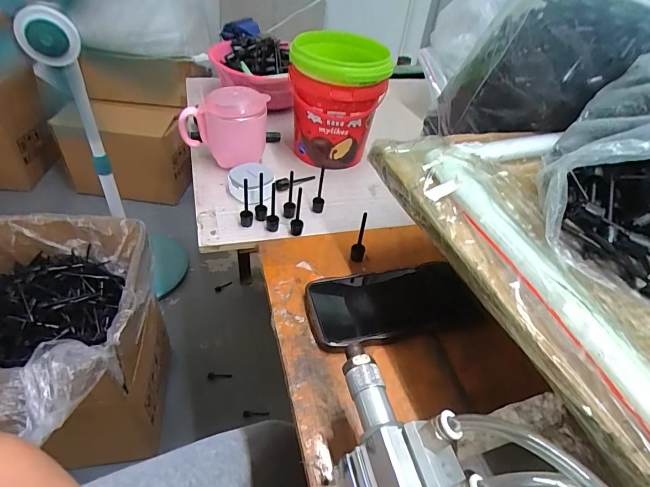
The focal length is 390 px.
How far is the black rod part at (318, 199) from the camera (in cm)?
49.3
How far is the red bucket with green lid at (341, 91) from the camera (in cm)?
56.5
